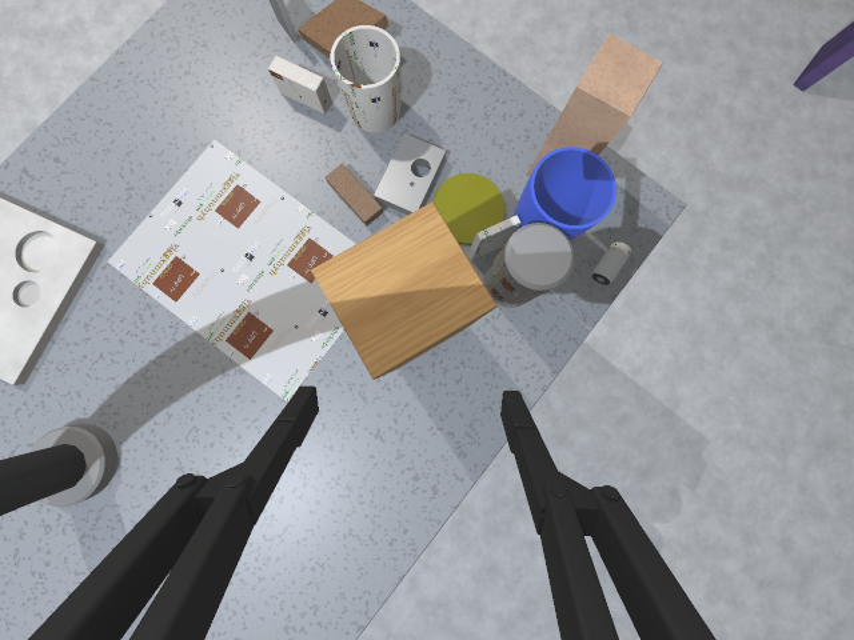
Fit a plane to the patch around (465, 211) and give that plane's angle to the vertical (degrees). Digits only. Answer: 90
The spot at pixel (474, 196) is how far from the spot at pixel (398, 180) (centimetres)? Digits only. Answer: 10.1
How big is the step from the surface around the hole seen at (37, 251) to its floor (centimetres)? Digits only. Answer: 0.6
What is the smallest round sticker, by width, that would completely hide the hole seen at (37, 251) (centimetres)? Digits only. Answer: 5.4
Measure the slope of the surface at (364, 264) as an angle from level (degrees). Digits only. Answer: 0
